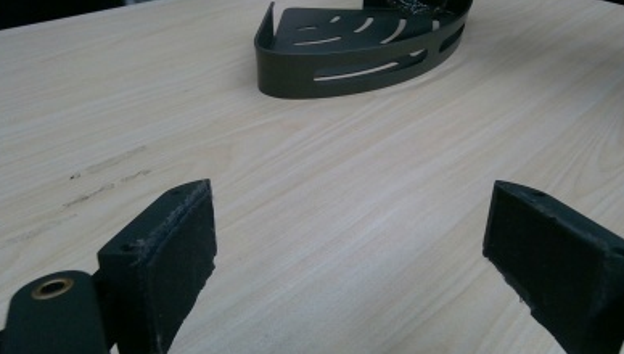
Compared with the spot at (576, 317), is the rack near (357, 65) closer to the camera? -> No
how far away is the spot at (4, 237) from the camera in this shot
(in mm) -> I'd say 201 mm.
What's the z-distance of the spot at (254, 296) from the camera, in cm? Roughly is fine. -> Depth: 17 cm.
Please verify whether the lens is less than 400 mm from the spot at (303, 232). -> Yes
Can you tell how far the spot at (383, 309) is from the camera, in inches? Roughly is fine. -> It's 7 in away.
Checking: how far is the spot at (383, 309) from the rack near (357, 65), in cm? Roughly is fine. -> I get 22 cm.
